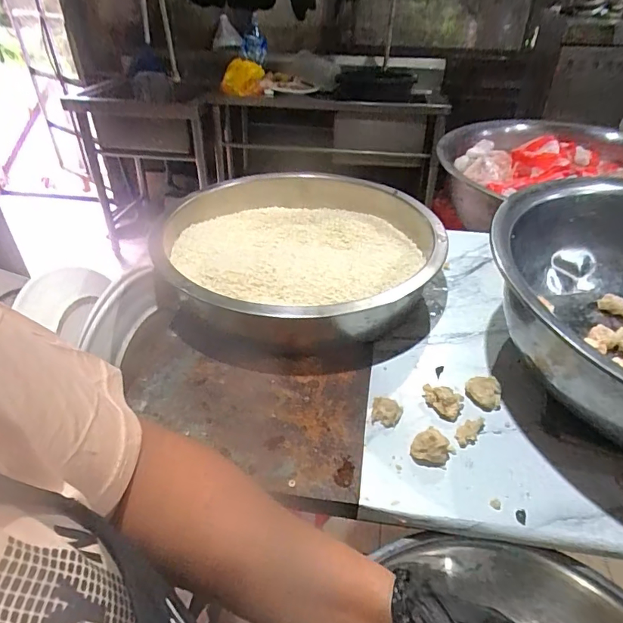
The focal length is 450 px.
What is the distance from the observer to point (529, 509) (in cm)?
37.5

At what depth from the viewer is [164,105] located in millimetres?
2152

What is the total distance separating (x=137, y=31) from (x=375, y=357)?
248.1 centimetres

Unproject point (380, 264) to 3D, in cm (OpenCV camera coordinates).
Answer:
(9.0, -6.1, 58.7)

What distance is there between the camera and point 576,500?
15.13 inches

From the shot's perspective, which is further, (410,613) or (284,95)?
(284,95)

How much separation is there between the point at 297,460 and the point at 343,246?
370 millimetres

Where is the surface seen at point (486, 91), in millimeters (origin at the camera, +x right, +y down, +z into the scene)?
(922, -1161, 2390)

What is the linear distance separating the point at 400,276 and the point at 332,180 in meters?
0.25

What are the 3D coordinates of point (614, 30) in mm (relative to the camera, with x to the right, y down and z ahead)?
(976, -905, 1463)

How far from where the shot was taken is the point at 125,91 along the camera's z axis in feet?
7.84

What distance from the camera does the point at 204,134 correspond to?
77.75 inches

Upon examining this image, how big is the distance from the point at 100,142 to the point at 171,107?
38.4cm

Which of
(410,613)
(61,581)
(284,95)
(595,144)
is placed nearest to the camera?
(61,581)

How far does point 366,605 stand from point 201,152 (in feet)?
6.57

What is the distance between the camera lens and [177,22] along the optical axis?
237.7 centimetres

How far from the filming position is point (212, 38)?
2.28 meters

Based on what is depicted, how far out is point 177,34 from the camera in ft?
8.07

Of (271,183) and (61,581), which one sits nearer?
(61,581)

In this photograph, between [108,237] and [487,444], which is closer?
[487,444]

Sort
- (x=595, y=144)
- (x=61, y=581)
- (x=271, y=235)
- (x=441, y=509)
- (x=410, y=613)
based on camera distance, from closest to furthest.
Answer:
(x=61, y=581), (x=410, y=613), (x=441, y=509), (x=271, y=235), (x=595, y=144)

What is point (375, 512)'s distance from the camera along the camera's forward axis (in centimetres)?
38.3

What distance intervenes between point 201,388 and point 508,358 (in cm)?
34.1
